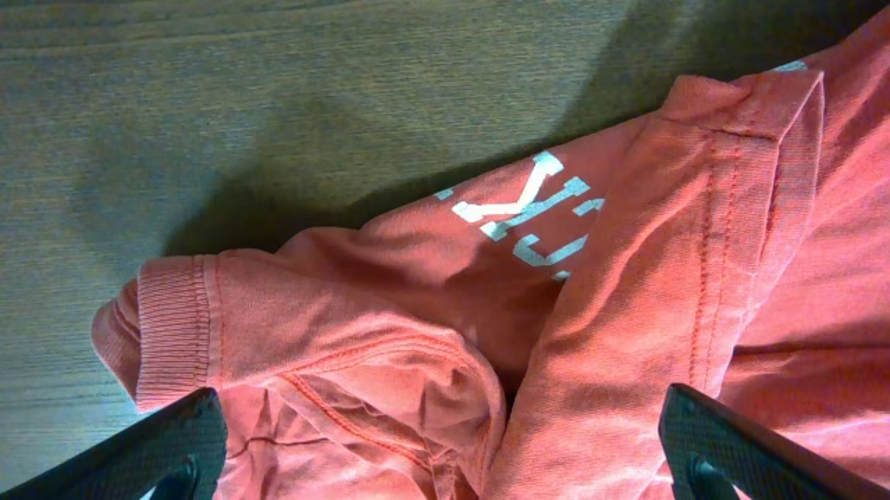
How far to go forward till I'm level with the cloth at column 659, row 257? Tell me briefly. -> 60 mm in the pointing direction.
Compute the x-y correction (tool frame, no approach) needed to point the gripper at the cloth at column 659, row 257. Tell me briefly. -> That's 70 mm to the right and 6 mm up.
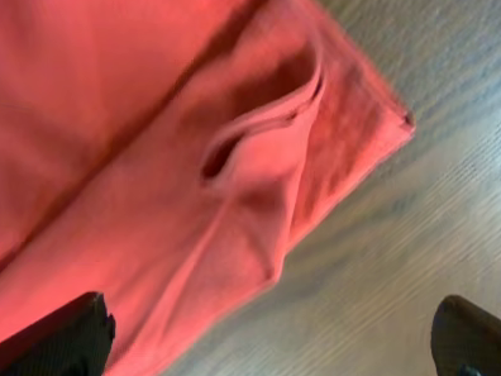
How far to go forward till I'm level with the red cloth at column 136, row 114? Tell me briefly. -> 76 mm in the pointing direction.
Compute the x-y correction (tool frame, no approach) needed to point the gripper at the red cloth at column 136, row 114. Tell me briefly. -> That's 51 mm to the left and 24 mm up.
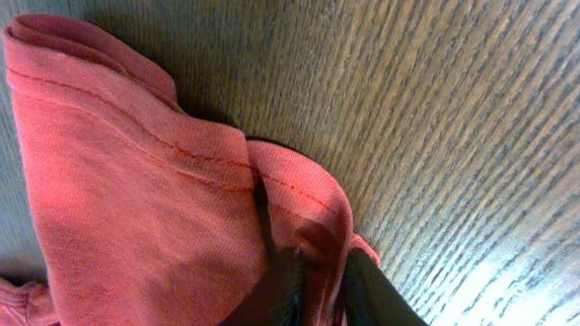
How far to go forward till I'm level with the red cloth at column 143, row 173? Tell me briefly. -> 16 mm in the pointing direction.
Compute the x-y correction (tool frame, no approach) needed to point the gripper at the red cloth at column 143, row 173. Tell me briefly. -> That's 55 mm to the left and 20 mm up.
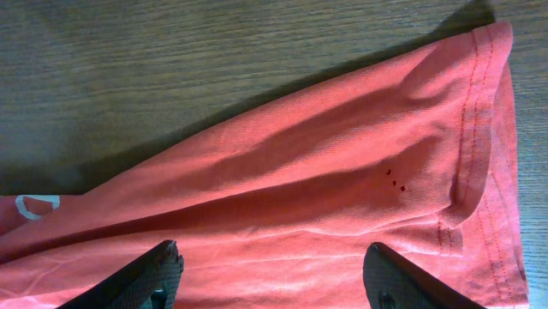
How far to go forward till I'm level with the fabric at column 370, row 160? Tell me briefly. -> 94 mm in the pointing direction.
